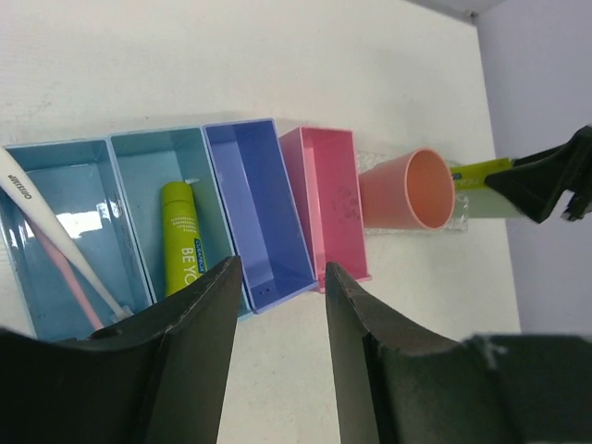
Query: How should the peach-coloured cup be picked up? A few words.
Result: Gently pinch its rim or sides
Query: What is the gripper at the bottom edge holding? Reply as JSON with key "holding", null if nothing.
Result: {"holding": null}
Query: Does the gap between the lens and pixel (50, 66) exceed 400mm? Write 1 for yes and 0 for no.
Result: 0
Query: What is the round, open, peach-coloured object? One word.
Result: cup
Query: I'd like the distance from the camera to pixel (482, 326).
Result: 657mm
